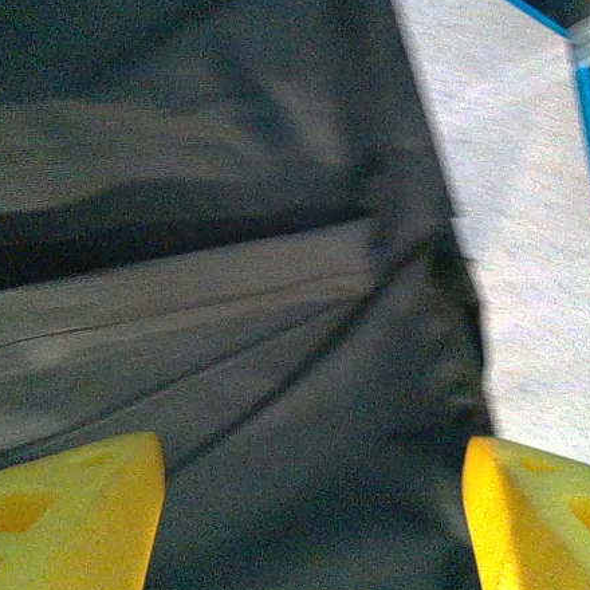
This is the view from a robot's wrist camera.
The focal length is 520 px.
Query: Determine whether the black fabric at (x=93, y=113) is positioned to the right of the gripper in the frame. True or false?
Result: False.
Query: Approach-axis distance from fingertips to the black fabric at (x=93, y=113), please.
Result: 92 millimeters.
